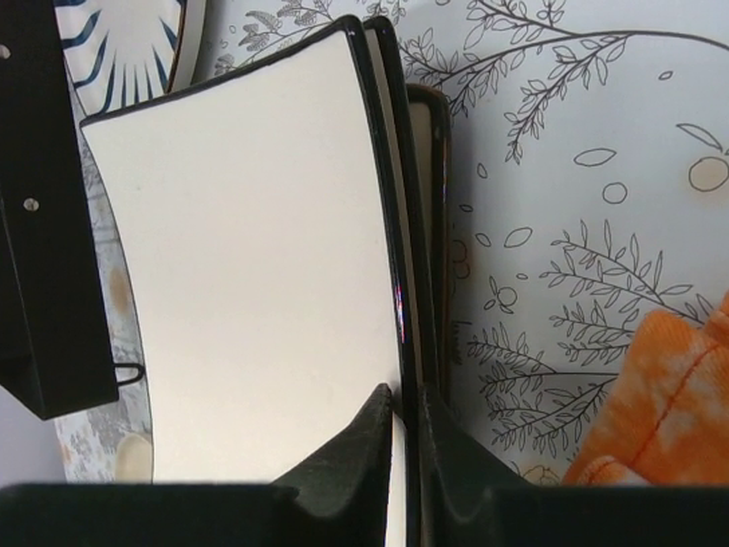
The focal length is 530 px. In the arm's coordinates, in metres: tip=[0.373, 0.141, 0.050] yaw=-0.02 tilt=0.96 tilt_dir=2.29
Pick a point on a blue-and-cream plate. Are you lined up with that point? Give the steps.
Blue-and-cream plate: pixel (131, 50)
Where the gripper would land, going straight down: (405, 395)
Offset right in the picture ≈ -0.250 m
Offset up in the picture ≈ 0.142 m
Picture right, in the arm's axes = (cos(yaw), sin(yaw)) = (cos(-0.02), sin(-0.02)) = (1.000, -0.020)
Picture up, in the arm's axes = (-sin(yaw), cos(yaw)) = (0.020, 1.000)
Move = offset right × picture right + offset up × picture up = -0.250 × (1.000, -0.020) + 0.142 × (0.020, 1.000) = (-0.247, 0.147) m
Target = tip + move = (0.373, 0.141) + (-0.247, 0.147) = (0.126, 0.288) m
Length of the move = √((-0.247)² + 0.147²) = 0.287 m
Lined up (within 0.02 m)? 0.287 ≥ 0.02, so no
